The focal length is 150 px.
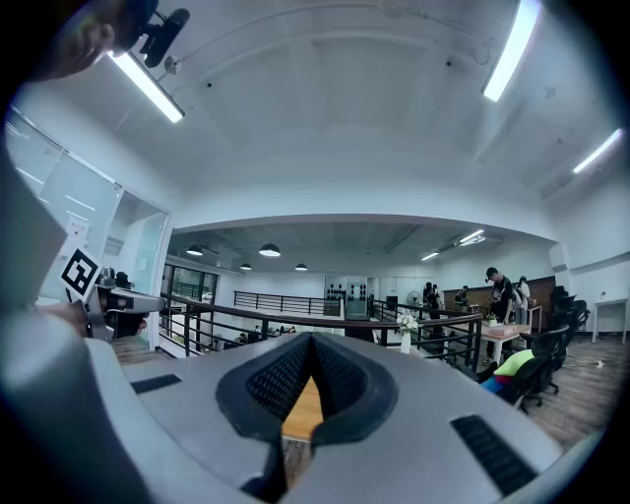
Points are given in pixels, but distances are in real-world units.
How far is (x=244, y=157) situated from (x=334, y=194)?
177.2 cm

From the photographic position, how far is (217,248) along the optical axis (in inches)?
196.09

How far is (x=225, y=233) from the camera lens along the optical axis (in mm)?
5336

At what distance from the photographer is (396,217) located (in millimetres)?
1515

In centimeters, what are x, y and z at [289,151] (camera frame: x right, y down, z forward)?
(-36.3, -162.5, 194.8)

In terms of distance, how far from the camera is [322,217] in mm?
1685

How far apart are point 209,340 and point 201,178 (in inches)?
293.61

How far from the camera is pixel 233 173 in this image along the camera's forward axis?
2054 mm

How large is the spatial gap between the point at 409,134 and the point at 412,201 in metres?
1.382

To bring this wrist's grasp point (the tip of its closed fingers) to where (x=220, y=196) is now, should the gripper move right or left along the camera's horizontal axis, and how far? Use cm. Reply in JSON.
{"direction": "left", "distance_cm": 143.3}

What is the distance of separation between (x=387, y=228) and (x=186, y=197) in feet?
17.874

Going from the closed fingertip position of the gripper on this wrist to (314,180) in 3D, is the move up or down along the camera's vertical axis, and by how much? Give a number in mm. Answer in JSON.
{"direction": "up", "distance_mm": 1034}

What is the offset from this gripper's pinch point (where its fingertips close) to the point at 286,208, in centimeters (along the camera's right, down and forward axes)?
(-31.6, -65.4, 160.5)

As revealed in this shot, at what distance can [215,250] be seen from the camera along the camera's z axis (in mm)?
4976

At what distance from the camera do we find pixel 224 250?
5132 millimetres

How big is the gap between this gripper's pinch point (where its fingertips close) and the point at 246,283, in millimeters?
8602

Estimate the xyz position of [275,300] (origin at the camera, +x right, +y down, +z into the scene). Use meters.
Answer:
(-2.011, 2.202, 7.426)

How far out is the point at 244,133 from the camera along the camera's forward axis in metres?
1.847

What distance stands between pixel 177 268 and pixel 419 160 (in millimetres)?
8001

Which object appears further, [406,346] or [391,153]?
[391,153]

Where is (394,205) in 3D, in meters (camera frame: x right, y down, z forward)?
(0.907, -0.600, 1.506)

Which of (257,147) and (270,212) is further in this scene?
(257,147)

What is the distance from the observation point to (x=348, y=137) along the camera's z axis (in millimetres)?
1844

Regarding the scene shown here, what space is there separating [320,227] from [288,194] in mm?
3296

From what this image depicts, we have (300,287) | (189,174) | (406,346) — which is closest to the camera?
(406,346)

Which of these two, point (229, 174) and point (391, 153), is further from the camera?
point (229, 174)

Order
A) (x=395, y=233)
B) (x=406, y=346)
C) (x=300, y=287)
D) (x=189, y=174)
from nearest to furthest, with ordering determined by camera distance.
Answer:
(x=406, y=346) → (x=189, y=174) → (x=395, y=233) → (x=300, y=287)
